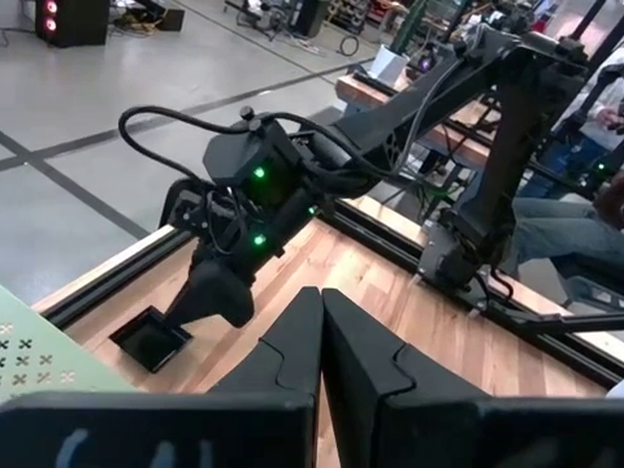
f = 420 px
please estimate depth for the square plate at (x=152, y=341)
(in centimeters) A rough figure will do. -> 43 cm.
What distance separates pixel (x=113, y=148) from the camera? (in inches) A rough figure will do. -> 87 in.
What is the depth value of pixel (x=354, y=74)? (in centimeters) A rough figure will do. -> 178 cm.
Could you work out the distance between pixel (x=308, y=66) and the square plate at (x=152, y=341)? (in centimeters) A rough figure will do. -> 508 cm.
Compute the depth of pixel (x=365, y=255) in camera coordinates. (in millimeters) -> 729 mm.
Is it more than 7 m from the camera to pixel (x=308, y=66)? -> No.
